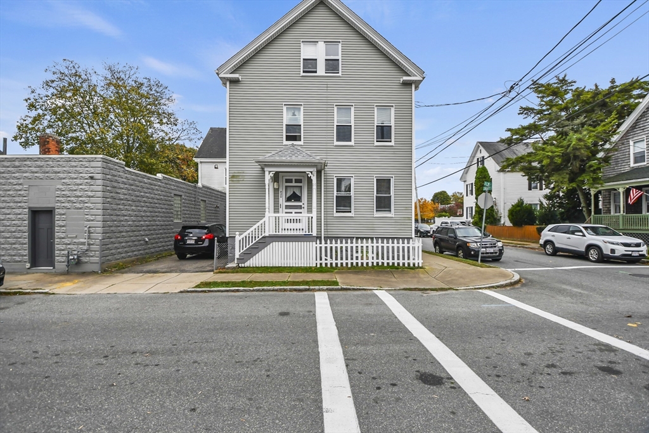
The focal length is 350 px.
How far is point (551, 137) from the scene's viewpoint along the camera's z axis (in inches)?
923

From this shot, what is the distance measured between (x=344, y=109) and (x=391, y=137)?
8.02 ft

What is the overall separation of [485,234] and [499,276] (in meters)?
7.41

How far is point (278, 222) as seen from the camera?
48.0ft

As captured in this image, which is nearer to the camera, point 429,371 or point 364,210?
point 429,371

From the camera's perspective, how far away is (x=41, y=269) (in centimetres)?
1213

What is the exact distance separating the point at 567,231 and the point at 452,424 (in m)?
18.2

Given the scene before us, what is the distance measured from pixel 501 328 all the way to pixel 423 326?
131cm

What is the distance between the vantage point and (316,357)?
15.2 ft

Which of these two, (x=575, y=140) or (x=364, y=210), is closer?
(x=364, y=210)

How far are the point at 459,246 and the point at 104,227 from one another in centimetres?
1522

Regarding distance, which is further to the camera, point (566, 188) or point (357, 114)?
point (566, 188)

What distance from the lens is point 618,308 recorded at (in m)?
7.36

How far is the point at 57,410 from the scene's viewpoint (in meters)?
3.43

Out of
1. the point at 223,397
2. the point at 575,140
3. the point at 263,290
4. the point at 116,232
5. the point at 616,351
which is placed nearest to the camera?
the point at 223,397

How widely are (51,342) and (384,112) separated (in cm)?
1404

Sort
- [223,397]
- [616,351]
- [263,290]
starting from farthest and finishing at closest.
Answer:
[263,290] → [616,351] → [223,397]

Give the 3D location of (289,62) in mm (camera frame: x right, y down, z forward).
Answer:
(-1563, -6844, 15492)

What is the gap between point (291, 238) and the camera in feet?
42.5

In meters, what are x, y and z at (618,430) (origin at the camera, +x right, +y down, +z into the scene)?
(2.61, 1.89, 3.09)

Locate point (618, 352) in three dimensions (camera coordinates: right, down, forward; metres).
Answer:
(4.12, 1.90, 4.88)

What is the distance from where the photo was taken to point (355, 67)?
1561 centimetres

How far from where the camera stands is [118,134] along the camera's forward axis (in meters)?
26.8
